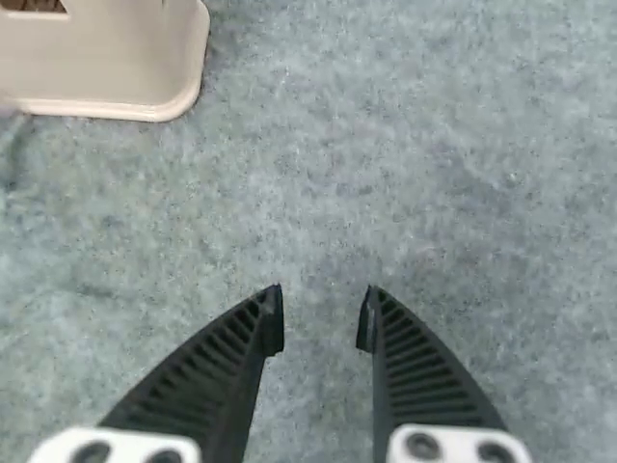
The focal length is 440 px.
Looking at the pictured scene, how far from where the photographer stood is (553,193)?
0.612ft

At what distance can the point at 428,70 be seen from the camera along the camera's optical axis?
0.208 meters

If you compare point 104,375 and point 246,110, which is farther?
point 246,110

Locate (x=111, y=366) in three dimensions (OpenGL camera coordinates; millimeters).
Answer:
(-72, -52, -164)

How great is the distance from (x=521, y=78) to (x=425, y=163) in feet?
0.215

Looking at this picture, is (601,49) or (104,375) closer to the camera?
(104,375)

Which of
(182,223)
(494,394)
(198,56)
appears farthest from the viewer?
(198,56)

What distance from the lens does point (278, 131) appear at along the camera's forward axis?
19.8 centimetres

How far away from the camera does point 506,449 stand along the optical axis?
7.4cm

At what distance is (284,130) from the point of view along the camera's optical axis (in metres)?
0.198

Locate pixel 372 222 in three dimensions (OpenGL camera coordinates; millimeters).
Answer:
(28, 2, -183)

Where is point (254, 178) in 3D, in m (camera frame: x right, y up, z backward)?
(-0.022, 0.021, -0.190)

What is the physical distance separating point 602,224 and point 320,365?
13.0 centimetres

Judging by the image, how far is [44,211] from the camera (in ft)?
0.608

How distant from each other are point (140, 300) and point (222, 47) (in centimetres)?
12.5

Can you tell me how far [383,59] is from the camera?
0.211 m

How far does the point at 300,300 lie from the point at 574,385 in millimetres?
105

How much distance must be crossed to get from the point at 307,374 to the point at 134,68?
0.442 ft

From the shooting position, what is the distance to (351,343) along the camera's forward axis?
166mm

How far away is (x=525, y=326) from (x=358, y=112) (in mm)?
113

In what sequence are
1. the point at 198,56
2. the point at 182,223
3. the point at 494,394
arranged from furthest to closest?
1. the point at 198,56
2. the point at 182,223
3. the point at 494,394

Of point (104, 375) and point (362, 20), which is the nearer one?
point (104, 375)

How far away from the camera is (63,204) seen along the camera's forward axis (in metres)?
0.186
